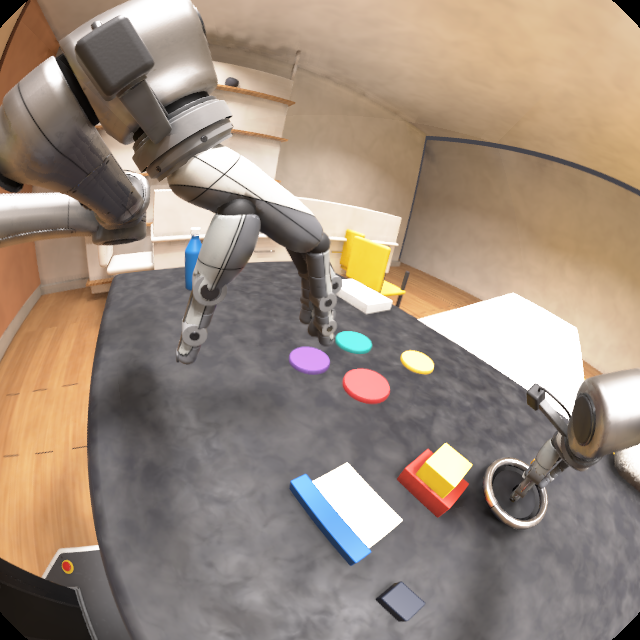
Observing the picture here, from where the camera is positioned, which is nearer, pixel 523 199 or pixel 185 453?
pixel 185 453

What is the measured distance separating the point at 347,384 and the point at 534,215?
513.4 centimetres

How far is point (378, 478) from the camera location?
0.325m

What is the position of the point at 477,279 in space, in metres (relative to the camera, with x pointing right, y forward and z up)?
(3.151, 4.532, 0.810)

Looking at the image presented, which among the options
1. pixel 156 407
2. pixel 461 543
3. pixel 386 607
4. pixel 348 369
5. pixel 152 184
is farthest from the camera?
pixel 152 184

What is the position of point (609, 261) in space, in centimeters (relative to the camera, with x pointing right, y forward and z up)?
(475.8, 228.5, 96.1)

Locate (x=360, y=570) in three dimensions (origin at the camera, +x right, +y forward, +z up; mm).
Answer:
(46, 199, -287)

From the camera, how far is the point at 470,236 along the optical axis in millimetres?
4482

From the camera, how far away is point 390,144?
3.878 m

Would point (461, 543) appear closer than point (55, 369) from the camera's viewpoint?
Yes

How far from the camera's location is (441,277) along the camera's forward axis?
5.208 metres

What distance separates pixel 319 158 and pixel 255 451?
3.946 meters

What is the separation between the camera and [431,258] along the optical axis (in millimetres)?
5330

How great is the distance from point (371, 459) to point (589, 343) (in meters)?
5.169

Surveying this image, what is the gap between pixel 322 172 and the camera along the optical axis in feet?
11.431

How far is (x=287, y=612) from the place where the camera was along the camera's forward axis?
14.4 cm

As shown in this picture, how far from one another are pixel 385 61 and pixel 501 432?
141.99 inches

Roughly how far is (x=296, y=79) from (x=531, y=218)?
446.9cm

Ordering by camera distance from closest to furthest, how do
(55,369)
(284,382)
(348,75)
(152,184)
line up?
(284,382) < (55,369) < (152,184) < (348,75)

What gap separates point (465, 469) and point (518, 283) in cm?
506.3

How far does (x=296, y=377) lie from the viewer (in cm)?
50.6

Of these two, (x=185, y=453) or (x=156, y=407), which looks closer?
(x=185, y=453)

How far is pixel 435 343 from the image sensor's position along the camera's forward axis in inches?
29.16
